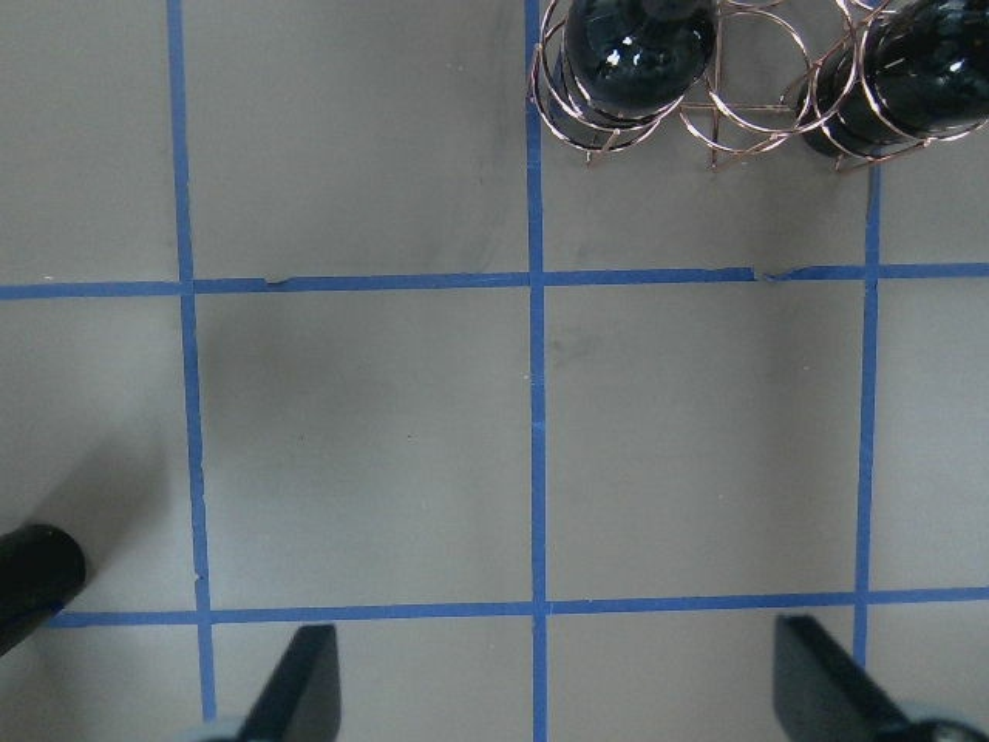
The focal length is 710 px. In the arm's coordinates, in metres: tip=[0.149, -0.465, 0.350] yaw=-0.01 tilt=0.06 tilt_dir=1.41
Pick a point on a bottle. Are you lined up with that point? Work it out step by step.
Bottle: at (924, 65)
Where the gripper would land: (512, 435)
Error right in the picture ≈ 0.199 m
Error up in the picture ≈ 0.198 m
Picture right, in the arm's axes = (cos(yaw), sin(yaw)) = (cos(-0.01), sin(-0.01)) = (1.000, -0.010)
Picture up, in the arm's axes = (-sin(yaw), cos(yaw)) = (0.010, 1.000)
Move = error right × picture right + error up × picture up = 0.199 × (1.000, -0.010) + 0.198 × (0.010, 1.000) = (0.201, 0.196) m
New position = tip + move = (0.149, -0.465) + (0.201, 0.196) = (0.350, -0.269) m
Length of the move = √(0.201² + 0.196²) = 0.281 m
Lined up (within 0.02 m)? 0.281 ≥ 0.02, so no
